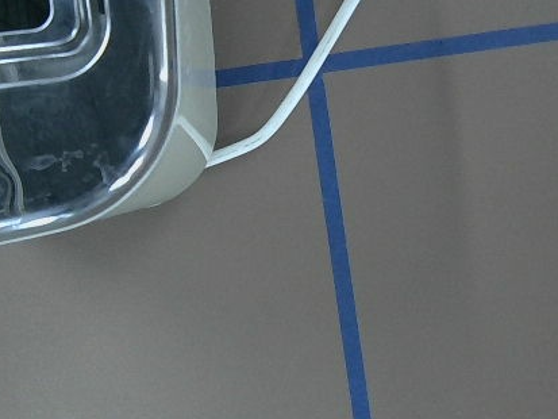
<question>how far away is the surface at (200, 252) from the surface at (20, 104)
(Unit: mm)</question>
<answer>They're about 202 mm apart.</answer>
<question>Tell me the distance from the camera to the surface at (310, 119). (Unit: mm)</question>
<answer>About 362 mm from the camera.</answer>
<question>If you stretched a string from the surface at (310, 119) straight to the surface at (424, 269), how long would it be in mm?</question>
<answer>Around 110 mm, point to point.</answer>
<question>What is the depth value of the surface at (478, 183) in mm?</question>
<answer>It's about 365 mm away.</answer>
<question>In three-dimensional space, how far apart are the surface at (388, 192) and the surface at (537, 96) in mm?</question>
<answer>Around 102 mm.</answer>
